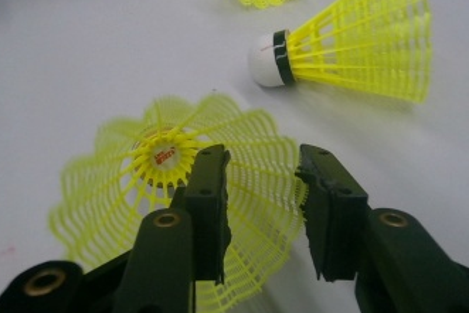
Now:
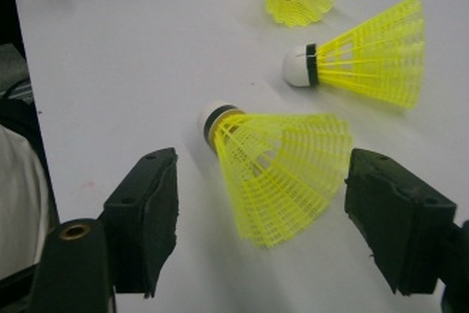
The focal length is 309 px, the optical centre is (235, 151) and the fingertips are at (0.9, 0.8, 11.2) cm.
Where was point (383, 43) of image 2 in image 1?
[372, 20]
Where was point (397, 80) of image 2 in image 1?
[397, 69]
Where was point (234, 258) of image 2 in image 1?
out of view
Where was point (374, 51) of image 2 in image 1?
[361, 33]
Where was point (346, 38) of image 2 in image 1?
[323, 19]
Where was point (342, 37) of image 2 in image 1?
[318, 17]
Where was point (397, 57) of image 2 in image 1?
[393, 38]
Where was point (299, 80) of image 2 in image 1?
[269, 79]
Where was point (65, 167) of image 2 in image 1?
out of view
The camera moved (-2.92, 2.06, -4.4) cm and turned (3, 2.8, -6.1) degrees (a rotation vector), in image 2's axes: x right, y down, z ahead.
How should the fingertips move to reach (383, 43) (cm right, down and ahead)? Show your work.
Match in image 1: (372, 20)
Lens distortion: small
Without the rotation = (372, 20) rotated by (-3, -2.8, 6.1) degrees = (364, 55)
Shift in x = 364 − 383 = -19 px
Pixels from centre = 364 − 235 = 129 px
Depth = (focal length × move right − pixels from centre × move ahead) / shift = (309 × (-2.92) − 129 × (-4.4)) / (-19) = (-902.28 − (-567.6)) / (-19) = -334.68 / (-19) = 17.6 cm
Right of the camera = (x − centre x) × depth / focal length = (383 − 235) × 17.6 / 309 = 8.4 cm
Down from the camera = (y − centre y) × depth / focal length = (43 − 151) × 17.6 / 309 = -6.2 cm
Offset = (right, down, depth) − fingertips = (8.4, -6.2, 17.6) − (0.9, 0.8, 11.2) = (7.5, -7.0, 6.4) cm
Between the fingers? no
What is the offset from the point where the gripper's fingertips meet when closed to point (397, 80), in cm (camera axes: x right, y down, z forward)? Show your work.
Match in image 1: (397, 69)
Lens distortion: small
Without the rotation = (397, 69) rotated by (-3, -2.8, 6.1) degrees = (383, 104)
Shift in y = 104 − 80 = 24 px
Pixels from centre = 104 − 151 = -47 px
Depth = (focal length × move down − pixels from centre × move ahead) / shift = (309 × 2.06 − (-47) × (-4.4)) / 24 = (636.54 − 206.8) / 24 = 429.74 / 24 = 17.9 cm
Right of the camera = (x − centre x) × depth / focal length = (397 − 235) × 17.9 / 309 = 9.4 cm
Down from the camera = (y − centre y) × depth / focal length = (80 − 151) × 17.9 / 309 = -4.1 cm
Offset = (right, down, depth) − fingertips = (9.4, -4.1, 17.9) − (0.9, 0.8, 11.2) = (8.5, -4.9, 6.7) cm
Between the fingers? no
